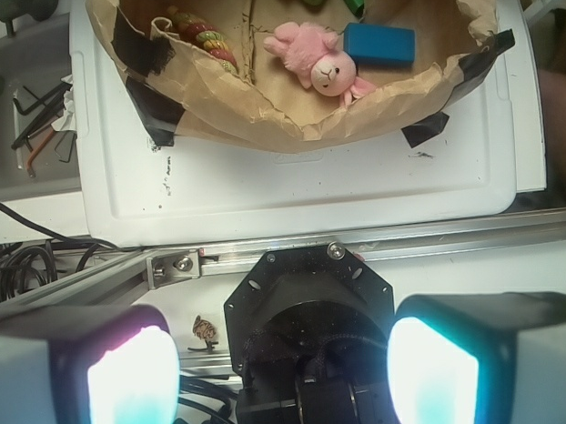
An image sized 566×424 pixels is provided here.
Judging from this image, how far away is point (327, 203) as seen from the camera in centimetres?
27.4

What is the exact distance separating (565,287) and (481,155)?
172 mm

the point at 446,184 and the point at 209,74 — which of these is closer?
the point at 209,74

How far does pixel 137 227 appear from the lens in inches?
10.43

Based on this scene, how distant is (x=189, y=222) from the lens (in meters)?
0.269

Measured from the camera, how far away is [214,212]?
27.1cm

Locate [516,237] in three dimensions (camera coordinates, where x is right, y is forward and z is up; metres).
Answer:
(0.226, 0.282, -0.025)

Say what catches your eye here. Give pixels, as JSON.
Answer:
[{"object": "metal rail", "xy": [358, 251]}]

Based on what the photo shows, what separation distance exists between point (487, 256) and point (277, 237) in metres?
0.207

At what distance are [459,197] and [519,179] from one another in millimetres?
65

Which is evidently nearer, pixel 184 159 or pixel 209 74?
pixel 209 74

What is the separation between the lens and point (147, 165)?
27.2 centimetres

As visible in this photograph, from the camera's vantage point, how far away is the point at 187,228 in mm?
269

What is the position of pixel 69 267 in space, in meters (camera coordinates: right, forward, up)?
(-0.205, 0.271, -0.053)

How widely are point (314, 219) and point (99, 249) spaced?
0.667ft

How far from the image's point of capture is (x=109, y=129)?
27.2 cm

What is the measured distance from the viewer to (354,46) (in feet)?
0.770
